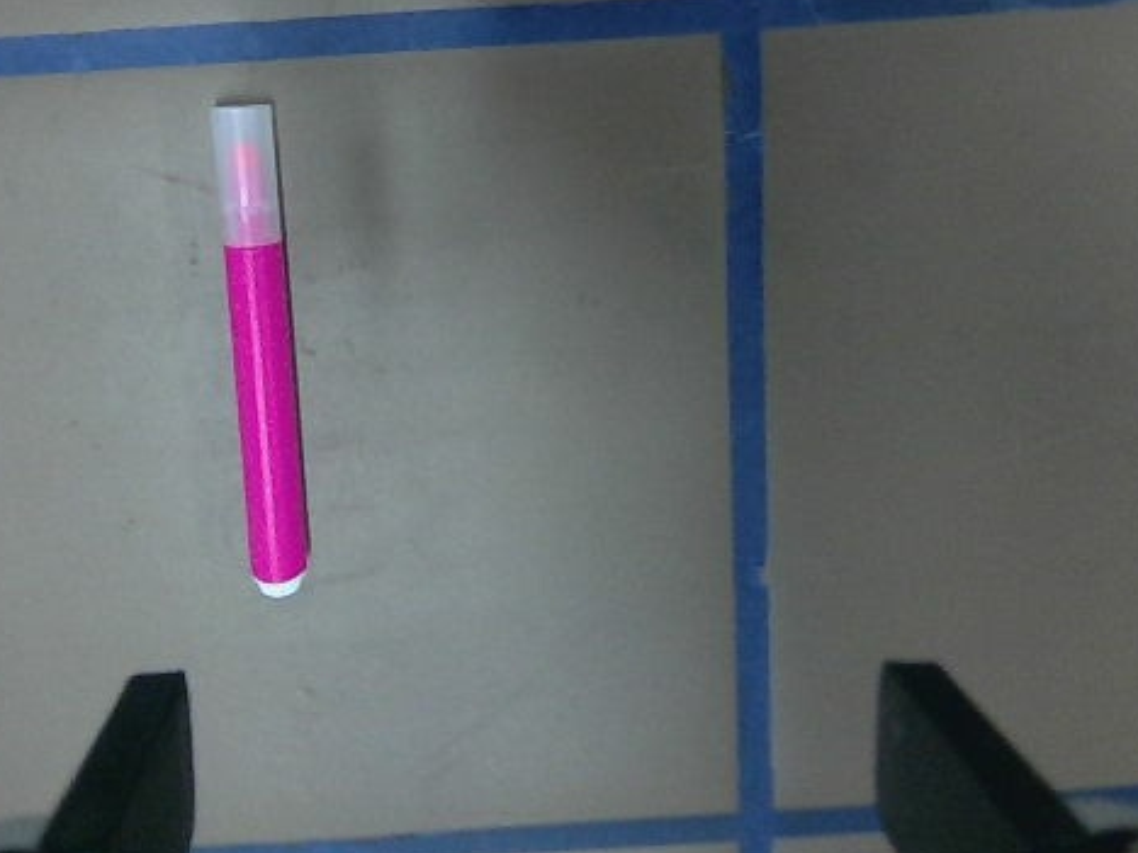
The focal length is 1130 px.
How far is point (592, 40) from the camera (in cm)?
28.9
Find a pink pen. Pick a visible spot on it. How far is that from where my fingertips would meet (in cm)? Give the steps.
Where the fingertips would meet: at (526, 693), depth ≈ 16.0 cm
Pink pen: at (266, 353), depth ≈ 29.7 cm
Forward = object depth − fingertip depth = 29.7 − 16.0 = 13.7 cm
Right of the fingertips ≈ -5.8 cm
Down from the fingertips ≈ -4.0 cm
Distance = √(forward² + right² + down²) = √(13.7² + (-5.8)² + (-4.0)²) = 15.4 cm
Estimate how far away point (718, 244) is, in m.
0.301
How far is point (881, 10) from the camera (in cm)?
28.8
